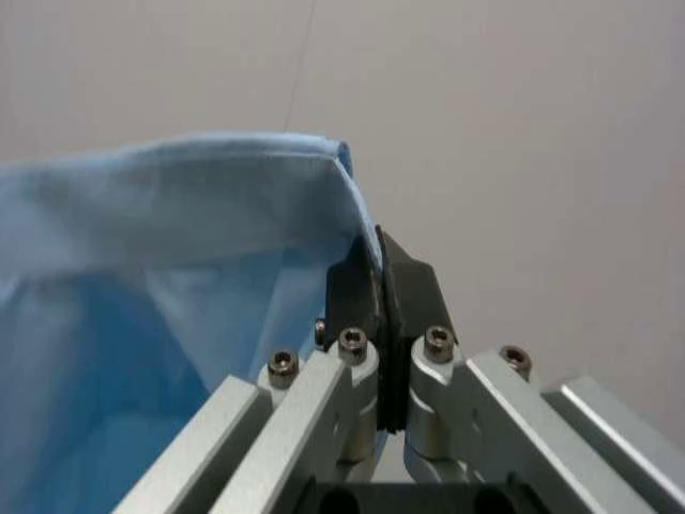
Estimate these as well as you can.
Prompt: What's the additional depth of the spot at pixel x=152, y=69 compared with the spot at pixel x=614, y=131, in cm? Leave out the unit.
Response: 21.6

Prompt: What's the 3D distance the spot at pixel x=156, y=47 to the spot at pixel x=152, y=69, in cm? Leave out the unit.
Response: 3.2

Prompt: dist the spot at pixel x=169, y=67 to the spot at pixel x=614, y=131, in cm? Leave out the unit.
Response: 74.6

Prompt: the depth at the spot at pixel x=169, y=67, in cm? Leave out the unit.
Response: 66.9

